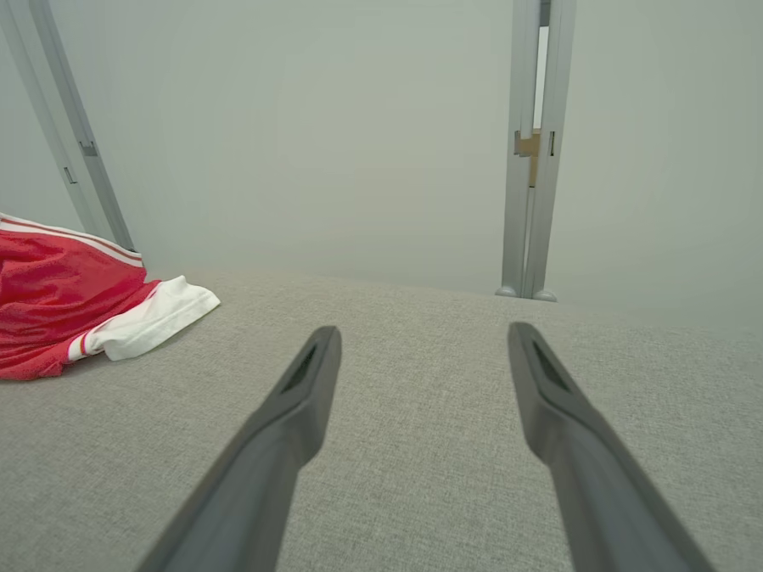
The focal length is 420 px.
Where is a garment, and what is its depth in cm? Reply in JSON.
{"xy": [27, 298], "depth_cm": 36.8}
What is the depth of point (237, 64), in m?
0.756
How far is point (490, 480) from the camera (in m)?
0.238
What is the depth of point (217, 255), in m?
0.997
